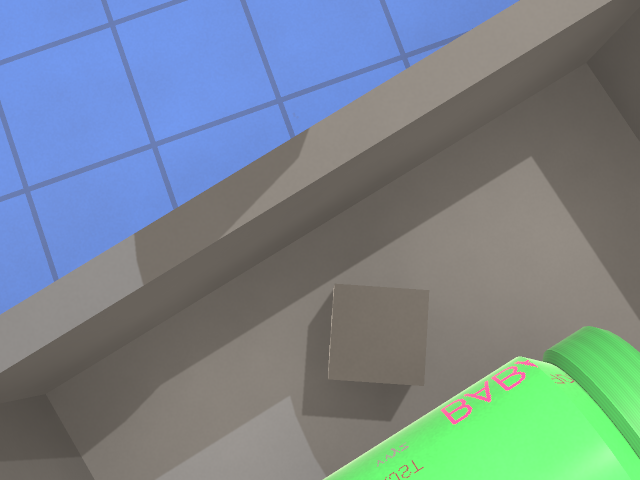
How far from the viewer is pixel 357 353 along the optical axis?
21.3 cm

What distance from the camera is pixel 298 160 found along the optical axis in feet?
0.556

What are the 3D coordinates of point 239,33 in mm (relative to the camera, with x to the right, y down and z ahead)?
(-24, -61, 250)

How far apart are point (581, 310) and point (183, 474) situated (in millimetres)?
120

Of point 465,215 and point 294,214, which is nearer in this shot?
point 294,214

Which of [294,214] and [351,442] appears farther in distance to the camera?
[351,442]

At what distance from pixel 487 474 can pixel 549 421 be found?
18mm

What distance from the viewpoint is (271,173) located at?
0.169 m

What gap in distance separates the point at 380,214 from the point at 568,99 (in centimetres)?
6.4

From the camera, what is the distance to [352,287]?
0.215m

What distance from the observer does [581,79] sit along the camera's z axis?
24.5cm

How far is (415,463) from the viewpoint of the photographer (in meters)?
0.186

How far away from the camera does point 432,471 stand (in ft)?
0.600

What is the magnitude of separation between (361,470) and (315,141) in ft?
0.253

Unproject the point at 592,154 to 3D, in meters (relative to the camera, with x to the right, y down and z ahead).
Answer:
(0.078, -0.024, 0.243)

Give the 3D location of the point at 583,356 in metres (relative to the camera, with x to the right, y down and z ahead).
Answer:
(0.060, 0.026, 0.193)

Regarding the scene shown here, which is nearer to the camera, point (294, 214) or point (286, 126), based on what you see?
point (294, 214)

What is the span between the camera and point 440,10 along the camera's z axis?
251 mm

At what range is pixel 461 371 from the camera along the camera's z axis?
23.6 centimetres

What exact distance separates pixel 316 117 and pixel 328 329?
0.202ft
